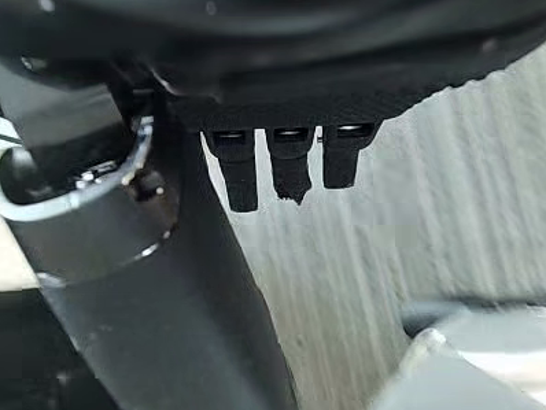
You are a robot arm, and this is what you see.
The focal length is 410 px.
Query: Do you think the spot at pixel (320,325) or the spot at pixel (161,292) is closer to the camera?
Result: the spot at pixel (161,292)
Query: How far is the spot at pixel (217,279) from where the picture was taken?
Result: 2.9in
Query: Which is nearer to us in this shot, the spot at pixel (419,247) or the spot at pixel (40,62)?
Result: the spot at pixel (40,62)
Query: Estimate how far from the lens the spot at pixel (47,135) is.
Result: 2.2in
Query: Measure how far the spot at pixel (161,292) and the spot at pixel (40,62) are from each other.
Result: 1.5in
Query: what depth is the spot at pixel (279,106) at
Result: 2.7in
